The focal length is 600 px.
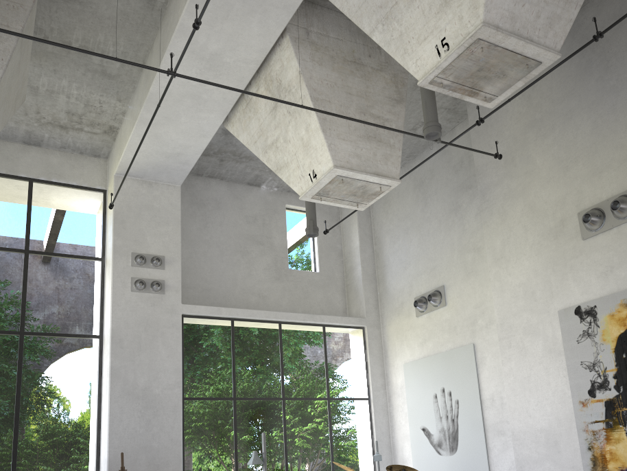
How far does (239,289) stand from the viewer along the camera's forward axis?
14.1 metres

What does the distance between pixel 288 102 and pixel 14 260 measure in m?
25.8

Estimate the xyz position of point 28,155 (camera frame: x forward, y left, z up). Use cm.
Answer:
(1299, 595, 164)

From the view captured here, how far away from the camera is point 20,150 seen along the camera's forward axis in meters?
13.0

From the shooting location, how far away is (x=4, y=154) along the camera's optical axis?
41.9 feet

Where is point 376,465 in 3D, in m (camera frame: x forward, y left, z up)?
(13.31, -1.46, -5.26)

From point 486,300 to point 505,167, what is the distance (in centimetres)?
254

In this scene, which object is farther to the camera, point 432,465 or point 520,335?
point 432,465

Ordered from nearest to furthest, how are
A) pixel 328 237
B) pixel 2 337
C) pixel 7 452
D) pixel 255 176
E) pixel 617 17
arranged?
pixel 617 17
pixel 255 176
pixel 328 237
pixel 7 452
pixel 2 337

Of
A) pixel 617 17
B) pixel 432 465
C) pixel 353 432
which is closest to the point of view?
pixel 617 17

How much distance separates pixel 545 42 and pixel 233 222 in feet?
30.0

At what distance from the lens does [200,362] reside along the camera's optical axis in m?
31.4

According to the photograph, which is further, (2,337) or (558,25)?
(2,337)

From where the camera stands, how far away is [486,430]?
36.5 feet

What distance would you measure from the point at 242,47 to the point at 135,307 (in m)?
5.51

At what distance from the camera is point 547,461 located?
30.5 feet

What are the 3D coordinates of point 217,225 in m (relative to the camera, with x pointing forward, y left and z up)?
(14.49, 2.29, 0.22)

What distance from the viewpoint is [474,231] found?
1232 cm

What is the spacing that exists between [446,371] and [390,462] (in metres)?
2.87

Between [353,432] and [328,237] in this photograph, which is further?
[353,432]

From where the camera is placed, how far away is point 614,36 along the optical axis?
9.62 metres

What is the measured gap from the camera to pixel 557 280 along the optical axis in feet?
32.0

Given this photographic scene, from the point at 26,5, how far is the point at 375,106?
4.91 meters
